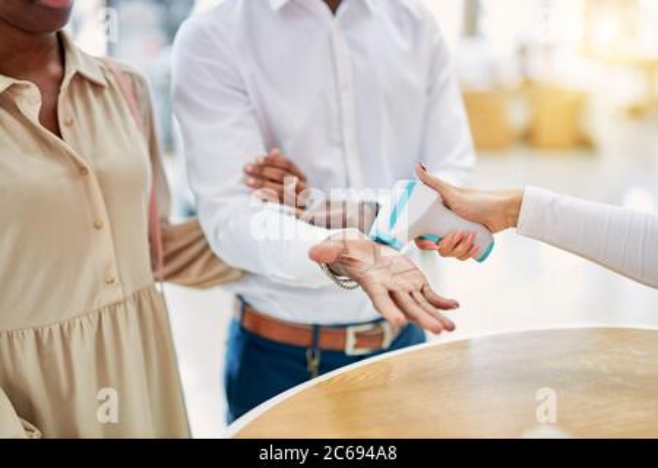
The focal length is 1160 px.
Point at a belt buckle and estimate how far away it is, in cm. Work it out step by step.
Position in the image: (366, 329)
Edges: (345, 342), (392, 329)
Apparent span = sqrt((392 - 345)^2 + (342 - 329)^2) = 49 px
True span ≈ 7.6 cm
Distance from the camera = focal length * true span / apparent span = 1160 * 7.6 / 49 = 179.9 cm
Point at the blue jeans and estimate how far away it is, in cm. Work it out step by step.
Position in the image: (281, 366)
Edges: (224, 378), (424, 337)
Apparent span = sqrt((424 - 224)^2 + (378 - 337)^2) = 204 px
True span ≈ 32.8 cm
Distance from the camera = focal length * true span / apparent span = 1160 * 32.8 / 204 = 186.5 cm
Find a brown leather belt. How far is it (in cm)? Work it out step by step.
Position in the image: (325, 334)
Edges: (241, 325), (392, 341)
Apparent span = sqrt((392 - 241)^2 + (341 - 325)^2) = 152 px
True span ≈ 23.7 cm
Distance from the camera = focal length * true span / apparent span = 1160 * 23.7 / 152 = 180.9 cm
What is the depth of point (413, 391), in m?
1.44
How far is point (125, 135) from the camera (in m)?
1.60
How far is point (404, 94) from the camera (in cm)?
181.8
